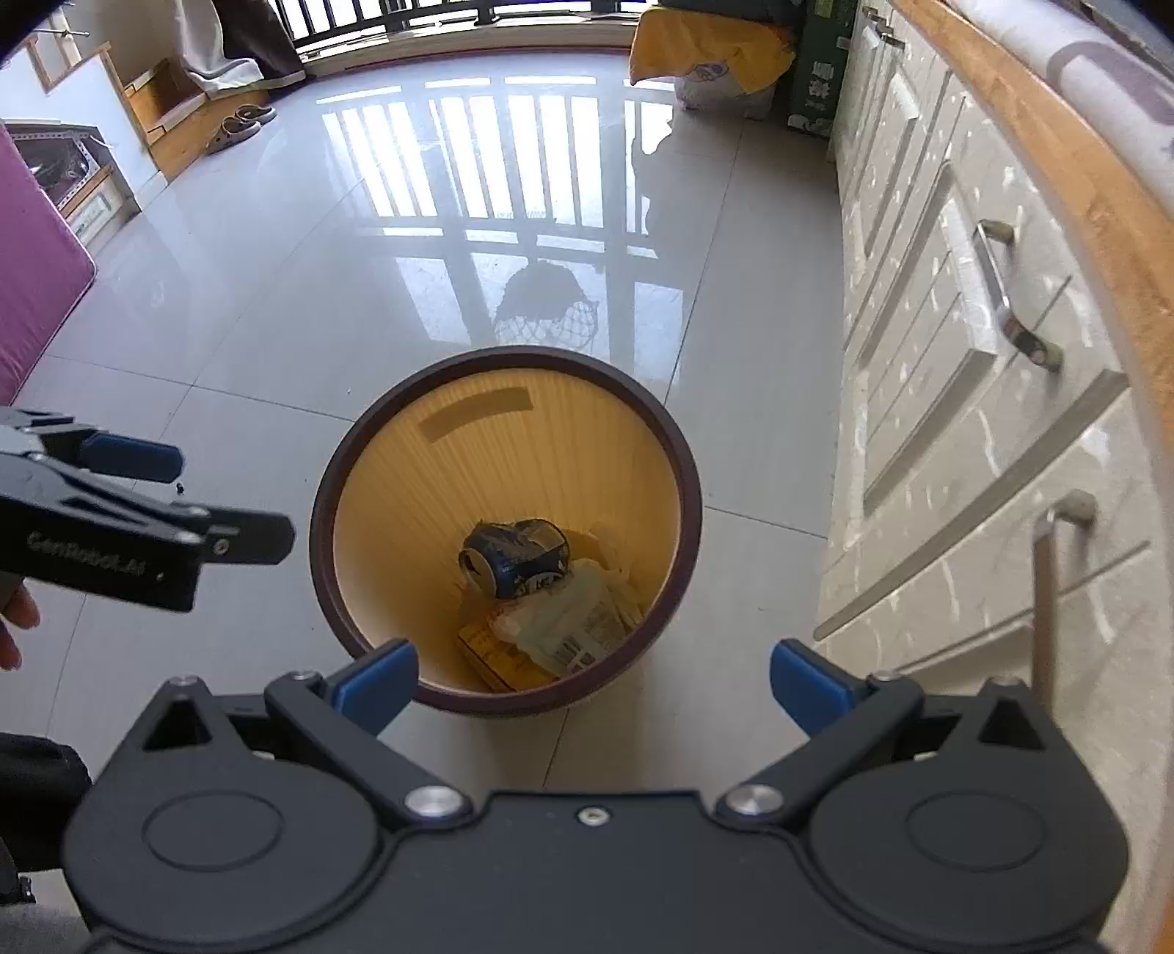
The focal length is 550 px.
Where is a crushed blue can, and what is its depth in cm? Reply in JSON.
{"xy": [513, 557], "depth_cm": 50.2}
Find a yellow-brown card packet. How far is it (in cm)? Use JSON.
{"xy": [487, 649], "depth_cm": 50.7}
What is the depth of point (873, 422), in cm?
42.9
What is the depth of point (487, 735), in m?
0.507
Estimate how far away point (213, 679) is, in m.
0.532
